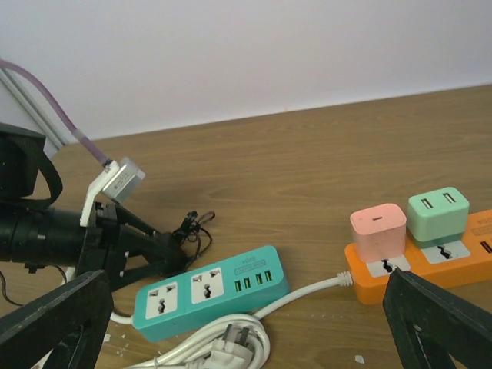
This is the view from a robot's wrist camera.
<question>How far do I need to slide sideways to line up with the plug at pixel <436, 213>? I need it in mm.</question>
<answer>right 151</answer>
<question>Left of the end effector or right of it, where's the orange power strip at pixel <448, 265>?</question>
<answer>right</answer>
<question>Compute the distance between the fingertips and the teal power strip at pixel <241, 284>. I need it in mm. Digits only.</question>
<answer>209</answer>
